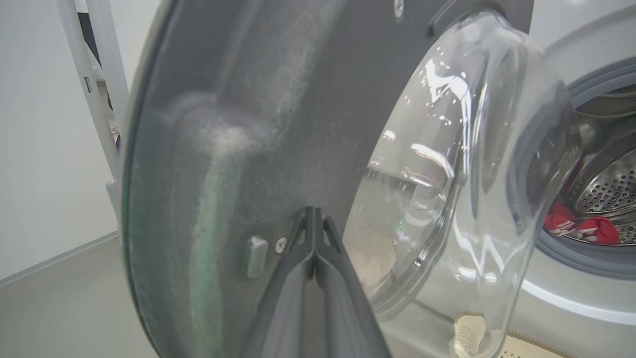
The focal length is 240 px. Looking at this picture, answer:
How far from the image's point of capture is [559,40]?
28.5 cm

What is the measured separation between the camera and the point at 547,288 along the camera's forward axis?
39.2 cm

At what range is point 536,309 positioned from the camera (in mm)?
398

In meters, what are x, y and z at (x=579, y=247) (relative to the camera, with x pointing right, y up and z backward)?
(0.420, -0.115, -0.367)

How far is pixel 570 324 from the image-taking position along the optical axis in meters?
0.373

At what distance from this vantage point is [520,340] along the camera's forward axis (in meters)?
0.401

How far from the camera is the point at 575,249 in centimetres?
36.2

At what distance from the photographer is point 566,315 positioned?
37.3cm

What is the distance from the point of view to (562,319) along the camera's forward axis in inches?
14.87

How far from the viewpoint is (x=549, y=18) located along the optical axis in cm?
27.8
